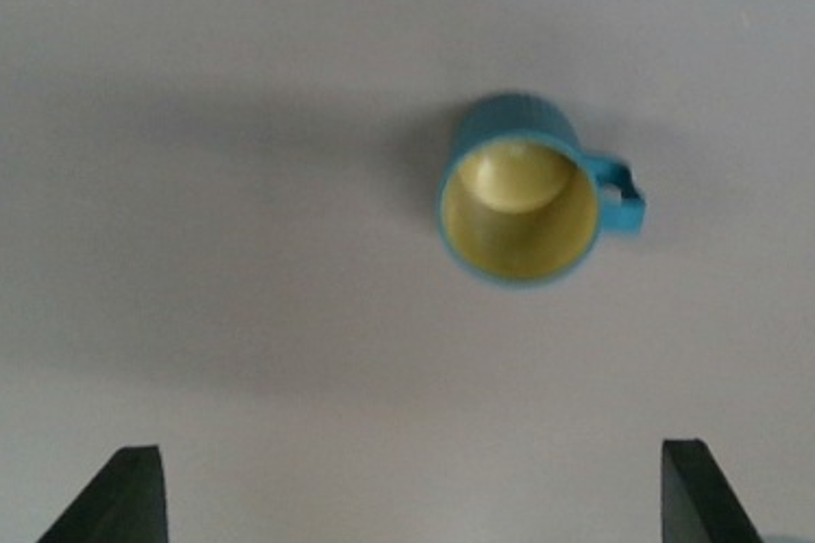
1. From the camera's view, which way should the gripper move to reach the handle: left or right?
right
2. Sweeping sideways from the photo's centre, which direction gets you to the edge without ever passing the handle, right or left?
left
